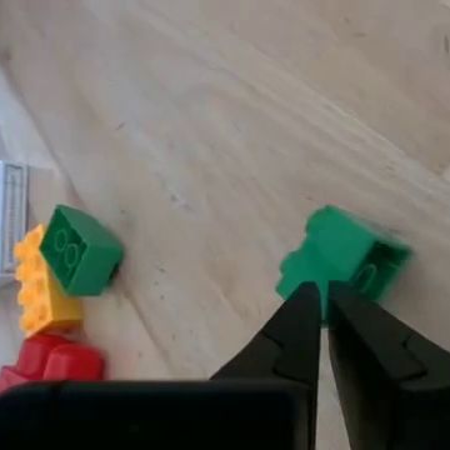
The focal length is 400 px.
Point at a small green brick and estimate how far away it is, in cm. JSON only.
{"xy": [80, 248], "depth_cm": 21.4}
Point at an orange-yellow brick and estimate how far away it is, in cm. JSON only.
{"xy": [51, 308], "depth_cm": 22.8}
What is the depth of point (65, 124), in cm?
29.0
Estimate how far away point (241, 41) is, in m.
0.194
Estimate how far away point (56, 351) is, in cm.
20.8
